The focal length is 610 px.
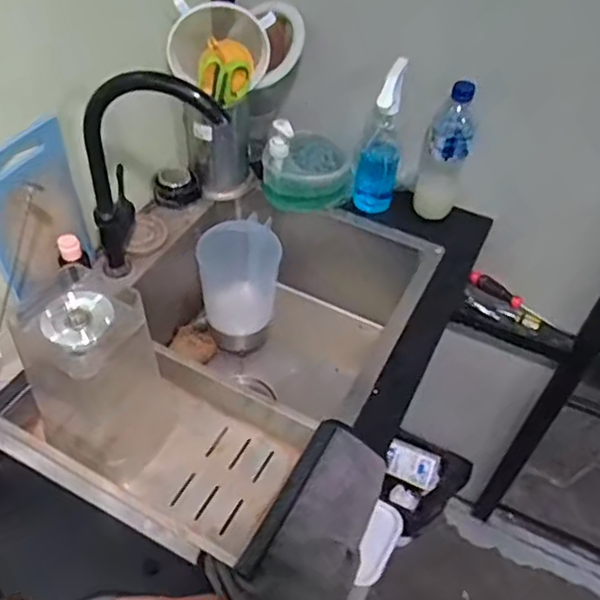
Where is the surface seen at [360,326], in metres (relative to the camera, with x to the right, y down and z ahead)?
(0.112, 0.050, 1.149)

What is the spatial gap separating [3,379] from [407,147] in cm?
68.2

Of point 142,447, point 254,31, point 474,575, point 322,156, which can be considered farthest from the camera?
point 474,575

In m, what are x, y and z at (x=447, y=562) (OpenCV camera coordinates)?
(0.407, 0.726, 1.707)

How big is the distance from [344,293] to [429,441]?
25.85 inches

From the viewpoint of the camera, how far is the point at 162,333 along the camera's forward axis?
108.2 centimetres

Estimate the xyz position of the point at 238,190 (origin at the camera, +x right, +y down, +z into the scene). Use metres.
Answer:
(-0.107, -0.190, 1.060)

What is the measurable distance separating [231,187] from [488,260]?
27.59 inches

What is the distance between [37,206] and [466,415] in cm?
108.1

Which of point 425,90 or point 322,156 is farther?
point 322,156

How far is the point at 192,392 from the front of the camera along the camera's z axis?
84.0 cm

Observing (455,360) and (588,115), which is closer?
(588,115)

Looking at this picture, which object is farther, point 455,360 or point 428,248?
point 455,360

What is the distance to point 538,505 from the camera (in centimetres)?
180.9

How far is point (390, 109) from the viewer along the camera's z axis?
896mm

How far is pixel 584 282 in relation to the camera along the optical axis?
1.325m

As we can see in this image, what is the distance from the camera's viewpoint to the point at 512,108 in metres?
1.078

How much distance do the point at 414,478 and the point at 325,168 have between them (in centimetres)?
81.9

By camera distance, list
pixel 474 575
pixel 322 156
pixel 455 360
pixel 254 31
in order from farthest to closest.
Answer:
pixel 474 575
pixel 455 360
pixel 322 156
pixel 254 31

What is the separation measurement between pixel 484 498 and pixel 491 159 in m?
0.906

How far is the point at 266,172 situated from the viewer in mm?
1002

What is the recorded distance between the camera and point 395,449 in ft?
4.831

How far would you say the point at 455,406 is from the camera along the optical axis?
1.469 m
